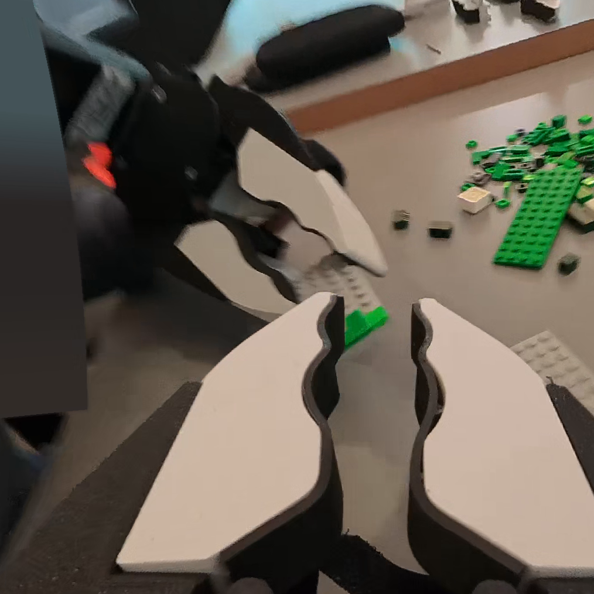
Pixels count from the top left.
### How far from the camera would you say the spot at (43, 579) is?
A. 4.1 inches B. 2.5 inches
B

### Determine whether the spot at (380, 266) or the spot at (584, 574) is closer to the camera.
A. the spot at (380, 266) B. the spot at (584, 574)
B

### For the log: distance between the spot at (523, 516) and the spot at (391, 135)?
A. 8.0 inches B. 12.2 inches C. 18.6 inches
C

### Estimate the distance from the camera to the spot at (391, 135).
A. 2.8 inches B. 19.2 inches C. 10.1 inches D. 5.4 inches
B

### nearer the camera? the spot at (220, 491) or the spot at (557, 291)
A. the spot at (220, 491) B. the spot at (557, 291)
A

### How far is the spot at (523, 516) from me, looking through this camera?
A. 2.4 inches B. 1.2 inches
A

